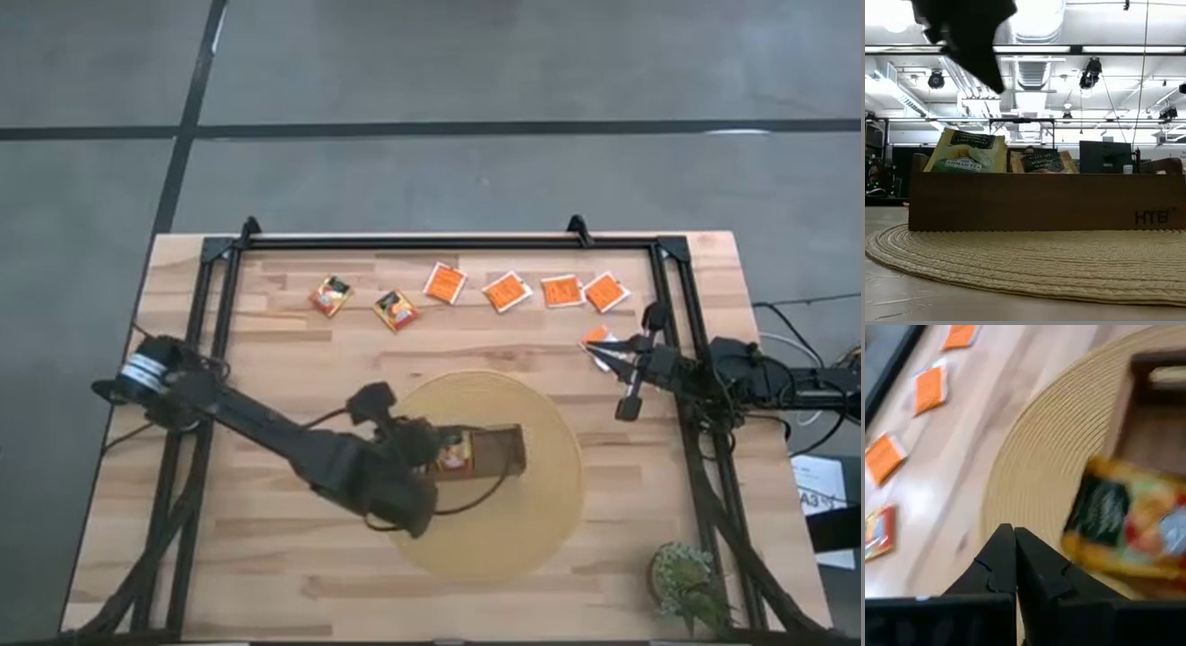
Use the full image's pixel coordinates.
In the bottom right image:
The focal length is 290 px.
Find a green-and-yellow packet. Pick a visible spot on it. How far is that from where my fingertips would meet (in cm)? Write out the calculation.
Where the fingertips would meet: pixel (1017, 538), depth ~ 11.0 cm
Green-and-yellow packet: pixel (1138, 523), depth ~ 17.6 cm
Ahead = object depth - fingertip depth = 17.6 - 11.0 = 6.6 cm
Right of the fingertips ~ 8.0 cm
Down from the fingertips ~ 0.3 cm
Total distance = sqrt(ahead**2 + right**2 + down**2) = sqrt(6.6**2 + 8.0**2 + 0.3**2) = 10.4 cm
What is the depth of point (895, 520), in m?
0.361
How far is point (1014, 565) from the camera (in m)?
0.074
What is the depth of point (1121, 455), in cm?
22.9
